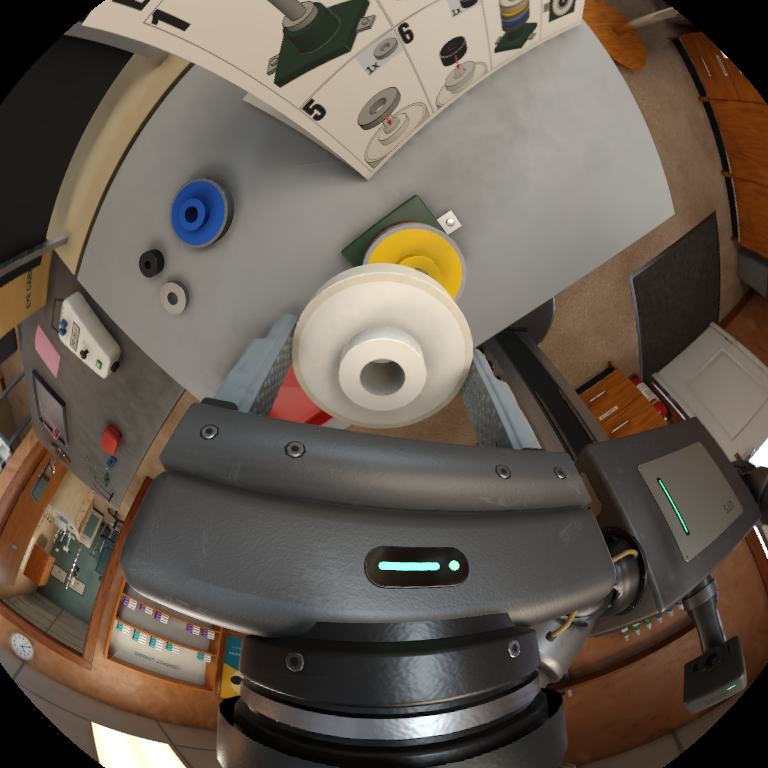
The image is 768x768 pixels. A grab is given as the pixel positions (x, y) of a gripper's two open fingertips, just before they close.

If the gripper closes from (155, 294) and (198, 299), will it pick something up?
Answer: Yes

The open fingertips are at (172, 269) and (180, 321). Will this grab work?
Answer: Yes

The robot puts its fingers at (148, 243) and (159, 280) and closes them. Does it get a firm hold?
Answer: Yes

